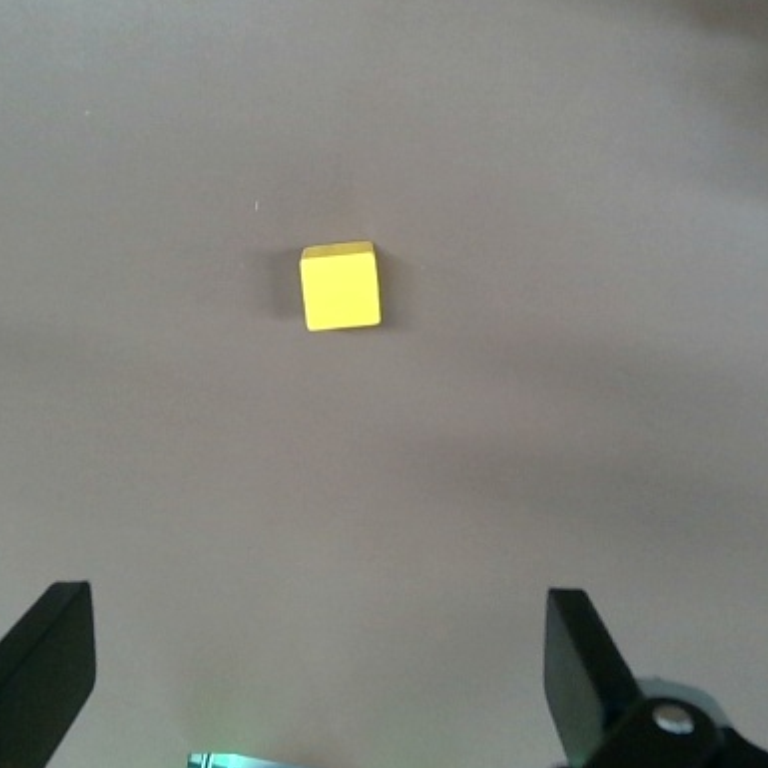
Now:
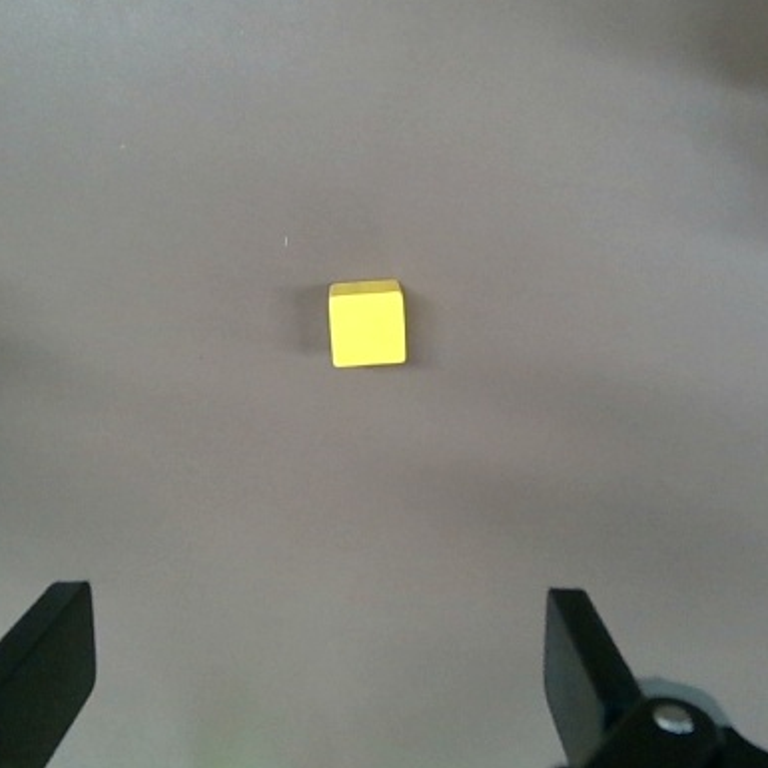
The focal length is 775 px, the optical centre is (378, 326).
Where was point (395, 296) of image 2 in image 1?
[368, 257]
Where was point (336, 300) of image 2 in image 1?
[308, 263]
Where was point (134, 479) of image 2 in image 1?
[113, 450]
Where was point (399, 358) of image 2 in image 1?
[374, 320]
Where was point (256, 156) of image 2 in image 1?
[223, 118]
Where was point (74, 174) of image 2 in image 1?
[39, 142]
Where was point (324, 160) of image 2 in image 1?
[292, 120]
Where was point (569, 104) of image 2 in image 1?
[541, 56]
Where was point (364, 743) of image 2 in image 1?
[353, 706]
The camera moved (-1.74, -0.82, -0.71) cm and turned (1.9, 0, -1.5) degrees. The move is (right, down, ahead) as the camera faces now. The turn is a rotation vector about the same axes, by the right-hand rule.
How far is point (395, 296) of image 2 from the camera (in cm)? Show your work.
Same point in image 1: (368, 257)
Lens distortion: small
Without the rotation = (368, 257) rotated by (-1.9, 0, 1.5) degrees = (369, 283)
Disparity in x = 369 - 395 = -26 px
Pixels from centre = 369 - 378 = -9 px
Depth = (focal length · move right - pixels from centre · move ahead) / disparity = (775 · (-1.74) - (-9) · (-0.71)) / (-26) = (-1348.5 - 6.39) / (-26) = -1354.89 / (-26) = 52.1 cm
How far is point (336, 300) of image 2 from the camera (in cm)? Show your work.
Same point in image 1: (308, 263)
Lens distortion: small
Without the rotation = (308, 263) rotated by (-1.9, 0, 1.5) degrees = (309, 287)
Disparity in x = 309 - 336 = -27 px
Pixels from centre = 309 - 378 = -69 px
Depth = (focal length · move right - pixels from centre · move ahead) / disparity = (775 · (-1.74) - (-69) · (-0.71)) / (-27) = (-1348.5 - 48.99) / (-27) = -1397.49 / (-27) = 51.8 cm
